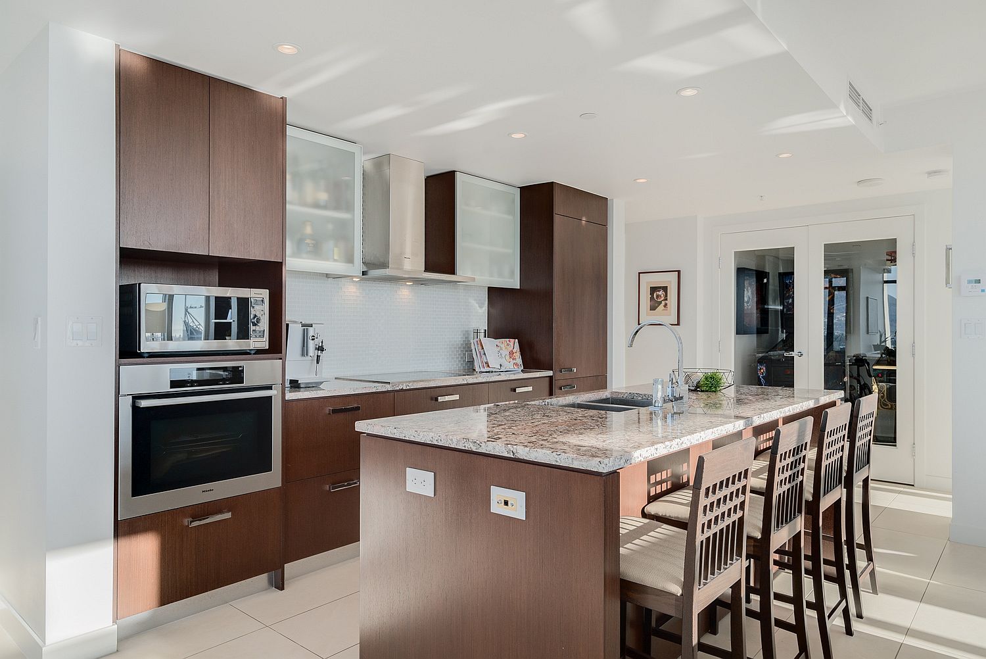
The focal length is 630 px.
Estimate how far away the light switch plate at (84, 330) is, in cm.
248.6
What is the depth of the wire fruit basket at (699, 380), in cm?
342.6
